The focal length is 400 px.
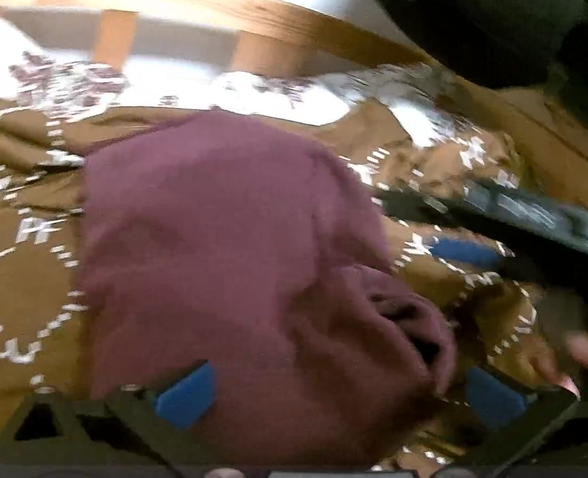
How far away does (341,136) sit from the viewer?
1.369ft

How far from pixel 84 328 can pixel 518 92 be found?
63.4cm

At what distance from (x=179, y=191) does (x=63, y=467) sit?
21.1cm

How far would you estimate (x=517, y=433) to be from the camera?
0.064 metres

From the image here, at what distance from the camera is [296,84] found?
1.636 feet

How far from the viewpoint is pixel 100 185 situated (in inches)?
9.85

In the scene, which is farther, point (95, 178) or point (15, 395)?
point (95, 178)

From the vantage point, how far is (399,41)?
2.114 feet

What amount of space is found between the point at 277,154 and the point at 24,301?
0.207m

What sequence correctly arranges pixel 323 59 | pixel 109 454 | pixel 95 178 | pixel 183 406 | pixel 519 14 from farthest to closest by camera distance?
pixel 323 59, pixel 519 14, pixel 95 178, pixel 183 406, pixel 109 454

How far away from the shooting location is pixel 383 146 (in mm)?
387

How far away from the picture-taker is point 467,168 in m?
0.388

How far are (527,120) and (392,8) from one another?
29.5 centimetres

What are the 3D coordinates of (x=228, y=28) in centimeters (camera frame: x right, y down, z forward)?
(-10.0, -29.9, 50.0)

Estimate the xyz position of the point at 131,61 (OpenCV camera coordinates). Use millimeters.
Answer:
(-230, -247, 474)

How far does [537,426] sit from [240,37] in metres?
0.553

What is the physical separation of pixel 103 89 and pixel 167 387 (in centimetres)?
42.2

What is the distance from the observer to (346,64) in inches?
22.92

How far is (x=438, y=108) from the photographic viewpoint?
18.51 inches

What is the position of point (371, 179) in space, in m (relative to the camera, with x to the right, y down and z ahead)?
(0.073, -0.057, 0.364)

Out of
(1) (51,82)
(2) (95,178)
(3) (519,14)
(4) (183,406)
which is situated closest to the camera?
(4) (183,406)

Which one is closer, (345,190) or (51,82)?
(345,190)

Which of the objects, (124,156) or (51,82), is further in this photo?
(51,82)
